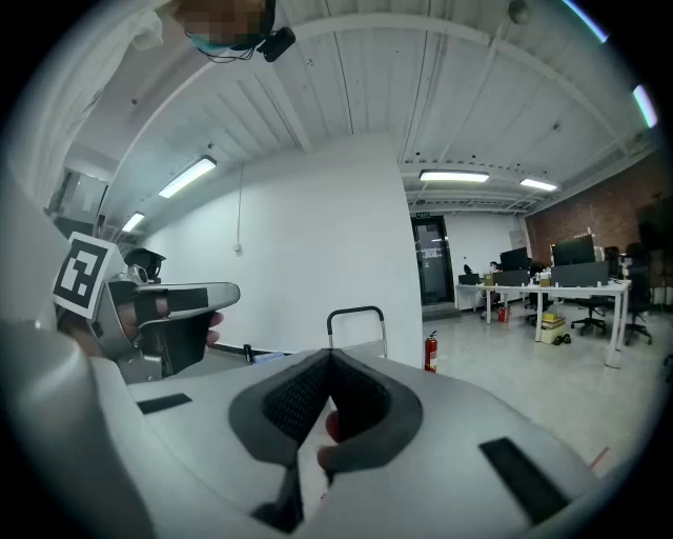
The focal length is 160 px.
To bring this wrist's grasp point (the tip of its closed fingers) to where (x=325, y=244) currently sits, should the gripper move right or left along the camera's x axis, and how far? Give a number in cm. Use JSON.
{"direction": "left", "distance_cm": 9.1}

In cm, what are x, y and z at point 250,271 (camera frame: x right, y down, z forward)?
(-95.0, -0.3, 166.2)

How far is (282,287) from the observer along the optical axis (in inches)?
62.22

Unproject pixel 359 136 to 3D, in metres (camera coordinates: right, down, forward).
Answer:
(0.276, -1.588, 1.535)

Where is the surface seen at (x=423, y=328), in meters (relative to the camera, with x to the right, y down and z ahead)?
(1.772, 1.166, 2.886)

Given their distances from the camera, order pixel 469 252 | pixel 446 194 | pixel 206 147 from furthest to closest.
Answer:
pixel 469 252
pixel 446 194
pixel 206 147

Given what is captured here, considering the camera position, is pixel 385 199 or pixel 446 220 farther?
pixel 446 220

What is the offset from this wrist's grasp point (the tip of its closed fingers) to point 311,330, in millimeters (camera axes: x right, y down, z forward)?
(-228, 526, 1402)

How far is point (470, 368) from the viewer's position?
4.157ft

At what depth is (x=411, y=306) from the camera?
1368mm

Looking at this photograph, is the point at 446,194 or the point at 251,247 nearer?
the point at 251,247

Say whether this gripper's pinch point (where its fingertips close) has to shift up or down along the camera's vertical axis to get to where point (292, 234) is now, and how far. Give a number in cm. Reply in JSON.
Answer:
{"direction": "up", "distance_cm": 43.5}

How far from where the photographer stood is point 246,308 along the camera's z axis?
1.650 meters

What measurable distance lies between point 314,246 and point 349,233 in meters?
0.362

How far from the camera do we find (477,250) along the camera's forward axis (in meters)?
3.326

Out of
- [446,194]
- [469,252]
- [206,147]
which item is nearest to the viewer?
[206,147]

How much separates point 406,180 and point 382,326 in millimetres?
2551

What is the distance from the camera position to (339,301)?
147.5 centimetres

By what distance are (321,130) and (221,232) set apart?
1.763 metres

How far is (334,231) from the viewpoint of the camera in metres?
1.513

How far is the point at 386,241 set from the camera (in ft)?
4.697

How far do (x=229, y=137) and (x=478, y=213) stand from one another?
5.520 meters

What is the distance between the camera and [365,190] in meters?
1.485

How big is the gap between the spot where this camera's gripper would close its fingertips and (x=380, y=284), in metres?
1.380

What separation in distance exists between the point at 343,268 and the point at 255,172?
5.611 feet

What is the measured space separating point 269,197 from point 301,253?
801 mm
